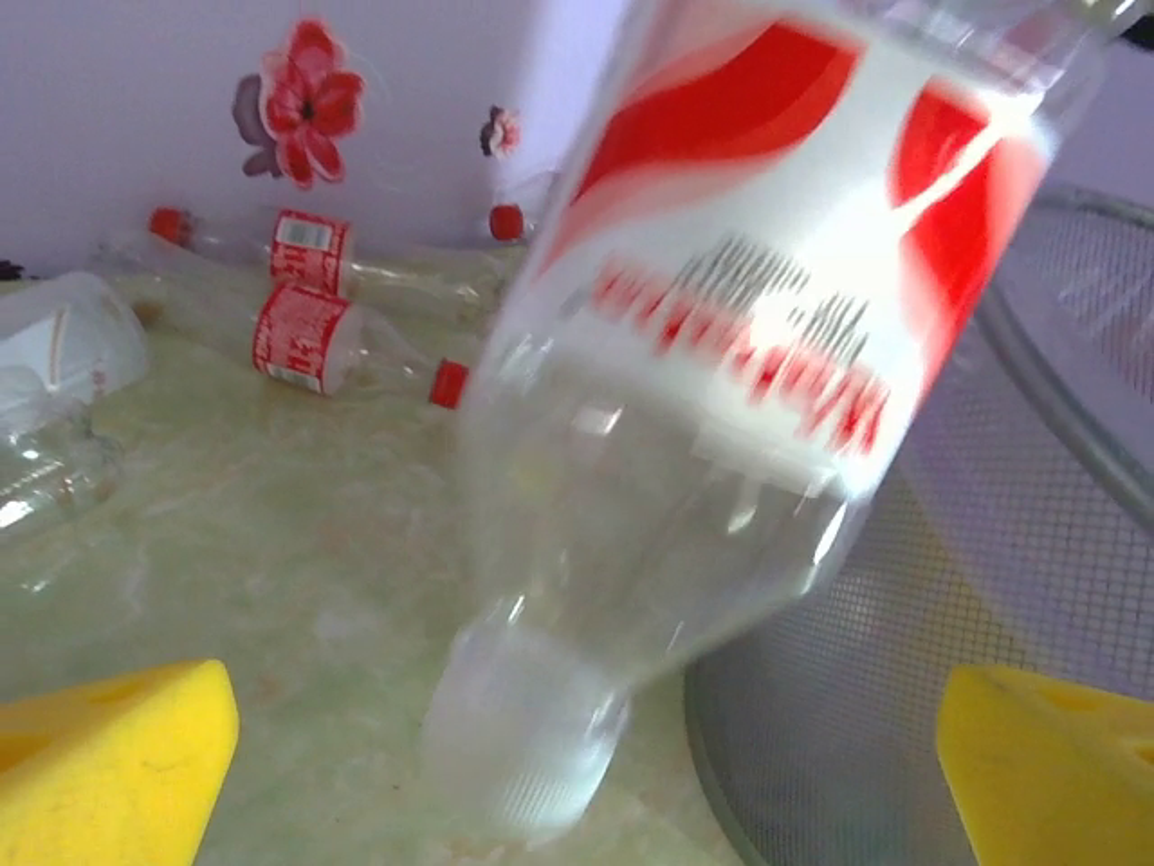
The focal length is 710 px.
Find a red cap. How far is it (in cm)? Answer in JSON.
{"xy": [451, 377], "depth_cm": 45.6}
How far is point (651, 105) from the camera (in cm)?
9.1
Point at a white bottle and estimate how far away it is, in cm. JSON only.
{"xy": [796, 193], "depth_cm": 8.5}
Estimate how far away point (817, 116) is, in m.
0.084
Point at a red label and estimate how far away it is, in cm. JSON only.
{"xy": [311, 242], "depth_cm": 48.2}
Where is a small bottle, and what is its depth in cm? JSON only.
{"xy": [307, 338], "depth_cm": 42.9}
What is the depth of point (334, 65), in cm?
48.3
